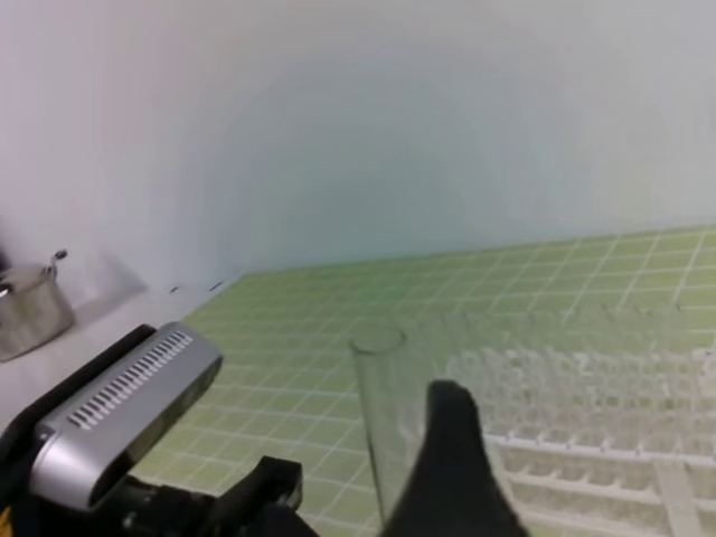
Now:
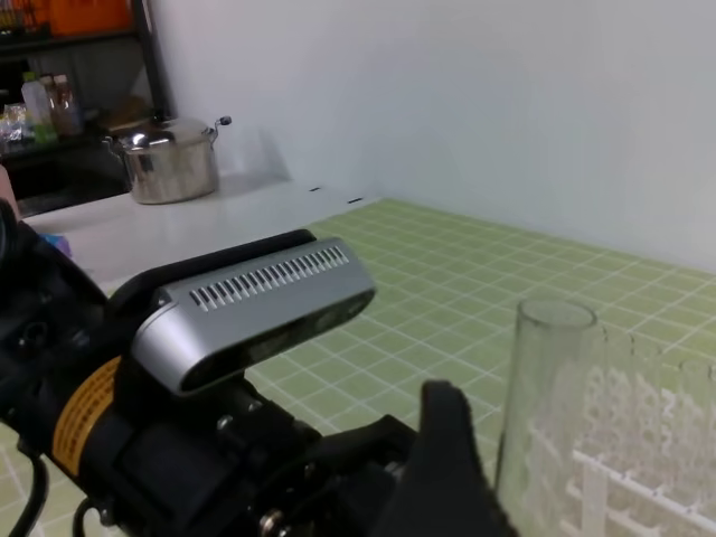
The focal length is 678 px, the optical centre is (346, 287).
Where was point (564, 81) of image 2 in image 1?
[359, 121]
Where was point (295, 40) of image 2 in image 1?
[107, 157]
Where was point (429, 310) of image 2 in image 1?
[311, 360]
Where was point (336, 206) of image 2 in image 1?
[198, 298]
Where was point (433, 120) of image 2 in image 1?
[260, 189]
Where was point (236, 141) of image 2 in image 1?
[81, 272]
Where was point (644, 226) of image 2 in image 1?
[471, 222]
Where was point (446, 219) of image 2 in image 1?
[304, 274]
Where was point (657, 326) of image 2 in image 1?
[508, 302]
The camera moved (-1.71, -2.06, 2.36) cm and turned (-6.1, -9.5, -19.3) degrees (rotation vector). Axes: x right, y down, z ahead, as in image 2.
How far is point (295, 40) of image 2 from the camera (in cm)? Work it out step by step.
Same point in image 1: (107, 157)
Lens distortion: small
Corrected for the turn = (107, 157) rotated by (6.1, 9.5, 19.3) degrees = (287, 34)
Parallax in x = 287 - 295 = -8 px, too small to triangulate
Depth by eye ≈ 134.6 cm
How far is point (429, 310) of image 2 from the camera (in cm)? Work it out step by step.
Same point in image 1: (311, 360)
Lens distortion: small
Corrected for the turn = (311, 360) rotated by (6.1, 9.5, 19.3) degrees = (412, 292)
Parallax in y = 292 - 310 = -18 px
Pixels from centre = 292 - 287 = 5 px
Depth = (focal length * move down - pixels from centre * move ahead) / parallax = (678 * (-2.06) - 5 * 2.36) / (-18) = (-1396.68 - 11.8) / (-18) = -1408.48 / (-18) = 78.2 cm
